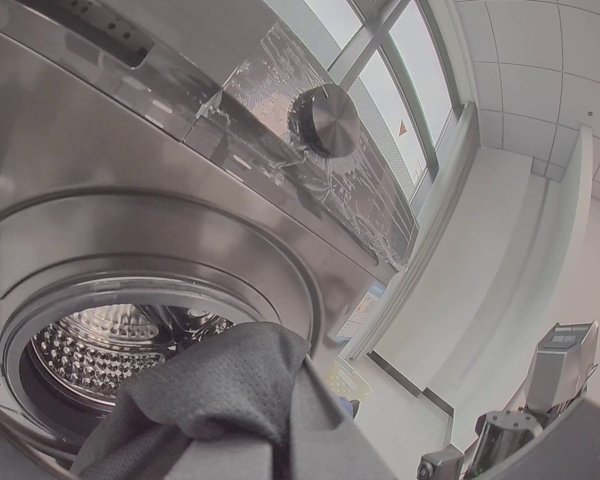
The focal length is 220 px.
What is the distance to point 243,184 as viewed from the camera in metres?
0.15

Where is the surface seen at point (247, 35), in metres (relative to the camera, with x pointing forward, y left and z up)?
(0.106, 0.030, 0.132)

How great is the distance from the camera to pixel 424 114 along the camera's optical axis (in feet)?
5.03

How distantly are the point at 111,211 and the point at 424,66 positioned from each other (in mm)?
2197

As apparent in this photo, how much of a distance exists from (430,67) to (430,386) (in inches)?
120.03

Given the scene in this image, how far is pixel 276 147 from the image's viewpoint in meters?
0.15

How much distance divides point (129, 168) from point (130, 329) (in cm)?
50.0

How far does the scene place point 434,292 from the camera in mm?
2063

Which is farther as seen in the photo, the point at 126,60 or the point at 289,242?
the point at 289,242

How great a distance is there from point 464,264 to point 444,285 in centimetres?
29.4

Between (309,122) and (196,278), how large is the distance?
150 mm

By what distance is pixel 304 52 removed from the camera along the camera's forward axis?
13.8 cm

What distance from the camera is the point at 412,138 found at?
1.66 m

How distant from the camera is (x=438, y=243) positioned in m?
2.14

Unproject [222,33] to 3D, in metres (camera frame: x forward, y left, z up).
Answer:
(0.095, 0.044, 0.125)

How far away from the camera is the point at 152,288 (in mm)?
141

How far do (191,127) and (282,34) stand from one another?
3.90 inches

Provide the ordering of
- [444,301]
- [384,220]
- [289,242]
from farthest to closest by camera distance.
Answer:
1. [444,301]
2. [384,220]
3. [289,242]

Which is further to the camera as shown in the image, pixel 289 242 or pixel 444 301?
pixel 444 301

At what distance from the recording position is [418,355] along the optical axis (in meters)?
1.97

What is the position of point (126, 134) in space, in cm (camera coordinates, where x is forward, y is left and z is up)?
(9.4, 9.7, 6.0)

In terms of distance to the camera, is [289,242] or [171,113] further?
[289,242]

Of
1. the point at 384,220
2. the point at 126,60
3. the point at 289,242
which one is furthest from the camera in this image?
the point at 384,220
